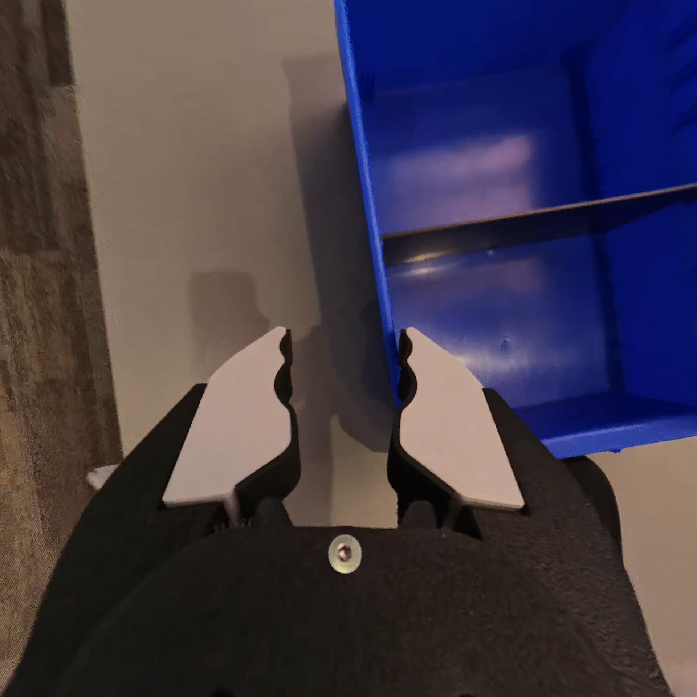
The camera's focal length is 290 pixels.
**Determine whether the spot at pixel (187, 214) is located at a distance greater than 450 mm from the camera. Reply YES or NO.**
NO

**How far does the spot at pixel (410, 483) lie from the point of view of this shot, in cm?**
7.1 cm

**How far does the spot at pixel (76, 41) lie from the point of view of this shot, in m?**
0.222 m

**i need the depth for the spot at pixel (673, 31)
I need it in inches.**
6.7 in

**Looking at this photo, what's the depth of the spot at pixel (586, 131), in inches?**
9.0 in

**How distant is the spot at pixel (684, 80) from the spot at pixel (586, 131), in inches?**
2.4 in

